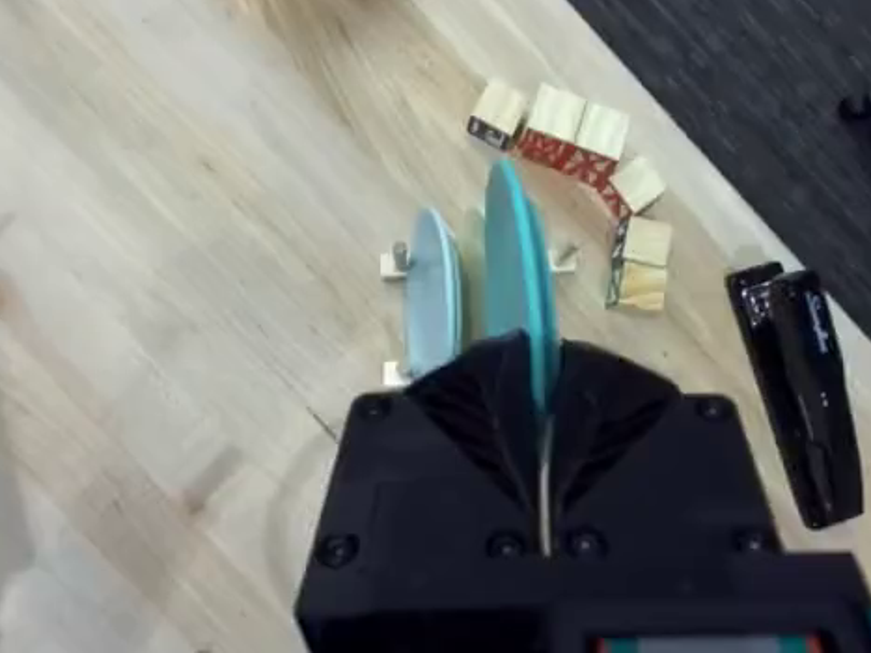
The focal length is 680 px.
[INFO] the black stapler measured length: 17.5 cm
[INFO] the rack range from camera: 42.6 cm
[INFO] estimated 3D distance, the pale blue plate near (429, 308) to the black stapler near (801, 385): 24.5 cm
